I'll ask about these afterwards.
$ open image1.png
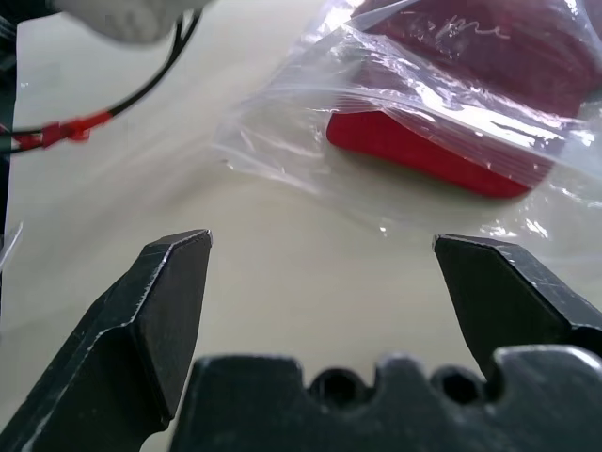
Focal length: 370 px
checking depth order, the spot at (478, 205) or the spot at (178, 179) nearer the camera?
The spot at (478, 205) is nearer the lens.
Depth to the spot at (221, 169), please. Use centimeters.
The depth is 24.9 cm.
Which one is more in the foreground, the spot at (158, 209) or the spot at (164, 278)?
The spot at (164, 278) is closest.
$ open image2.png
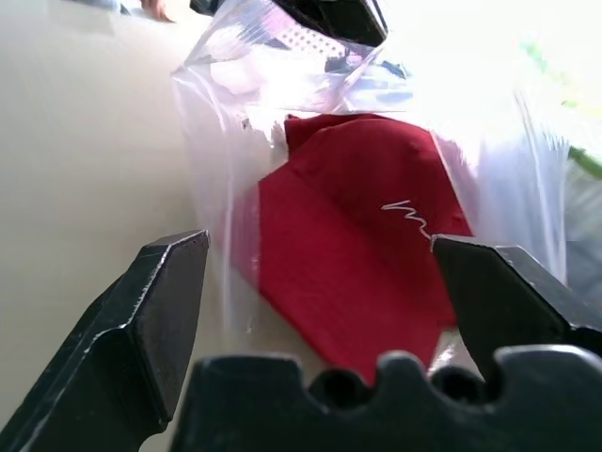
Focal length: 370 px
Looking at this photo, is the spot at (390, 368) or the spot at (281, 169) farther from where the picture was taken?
The spot at (281, 169), it's more distant.
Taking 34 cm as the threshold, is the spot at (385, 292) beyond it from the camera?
nope
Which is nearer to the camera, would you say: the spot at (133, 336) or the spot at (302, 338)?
I'd say the spot at (133, 336).
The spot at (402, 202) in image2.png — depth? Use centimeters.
It's 21.6 cm away.
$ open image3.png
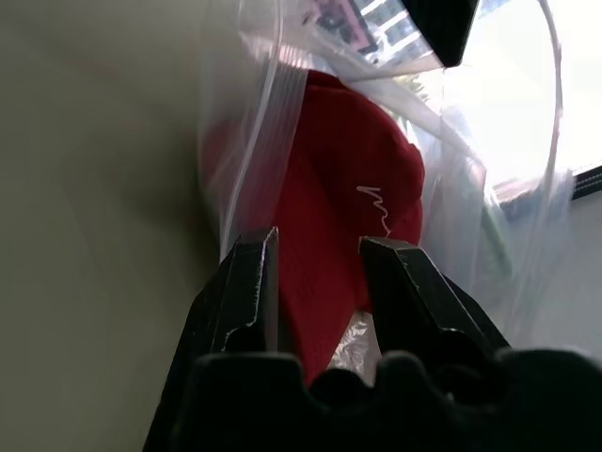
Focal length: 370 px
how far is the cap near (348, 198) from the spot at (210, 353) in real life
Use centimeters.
They're about 15.5 cm apart.
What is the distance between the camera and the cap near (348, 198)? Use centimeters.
20.9 cm, roughly.
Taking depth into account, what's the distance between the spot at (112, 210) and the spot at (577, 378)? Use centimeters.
13.9 cm
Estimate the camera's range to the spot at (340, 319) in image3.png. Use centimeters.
Around 19.2 cm.
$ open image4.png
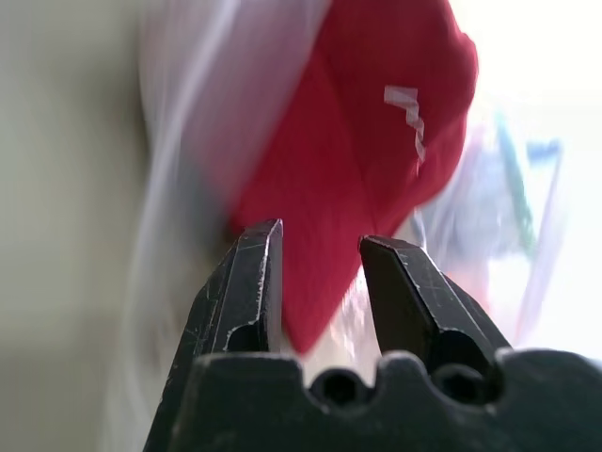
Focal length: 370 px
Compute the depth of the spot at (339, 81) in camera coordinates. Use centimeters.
The depth is 16.6 cm.
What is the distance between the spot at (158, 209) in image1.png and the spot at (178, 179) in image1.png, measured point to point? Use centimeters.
Roughly 2.6 cm in a straight line.
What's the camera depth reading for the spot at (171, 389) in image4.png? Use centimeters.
About 6.3 cm from the camera.
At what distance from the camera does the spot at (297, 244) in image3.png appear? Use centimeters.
17.9 cm.
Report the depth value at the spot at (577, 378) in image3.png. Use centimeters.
5.3 cm.
